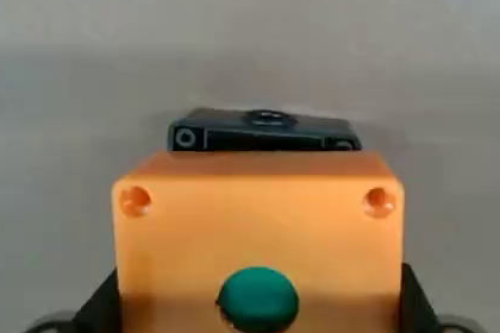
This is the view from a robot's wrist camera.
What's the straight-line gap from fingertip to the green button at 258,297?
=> 1.2 in.
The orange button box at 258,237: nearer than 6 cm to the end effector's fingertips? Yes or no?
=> Yes.
